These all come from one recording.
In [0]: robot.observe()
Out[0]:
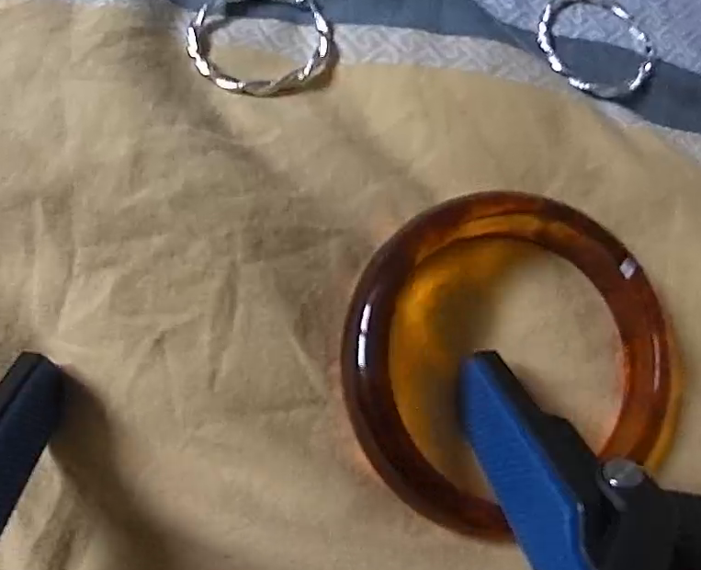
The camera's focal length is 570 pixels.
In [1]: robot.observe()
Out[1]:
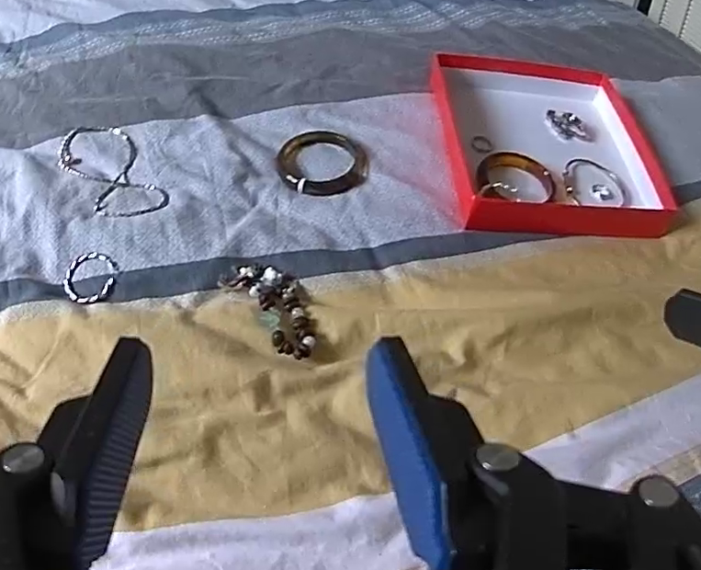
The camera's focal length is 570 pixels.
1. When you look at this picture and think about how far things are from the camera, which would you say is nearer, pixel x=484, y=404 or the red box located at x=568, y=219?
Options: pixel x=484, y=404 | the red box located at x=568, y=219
pixel x=484, y=404
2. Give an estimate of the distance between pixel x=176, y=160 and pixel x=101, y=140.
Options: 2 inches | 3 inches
3 inches
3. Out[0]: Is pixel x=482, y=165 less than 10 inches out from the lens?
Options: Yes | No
Yes
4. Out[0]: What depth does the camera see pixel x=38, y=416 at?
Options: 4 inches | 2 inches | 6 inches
4 inches
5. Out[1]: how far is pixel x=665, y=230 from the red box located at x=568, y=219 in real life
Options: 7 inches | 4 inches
4 inches
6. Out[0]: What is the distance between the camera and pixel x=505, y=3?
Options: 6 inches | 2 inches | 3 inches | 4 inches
6 inches
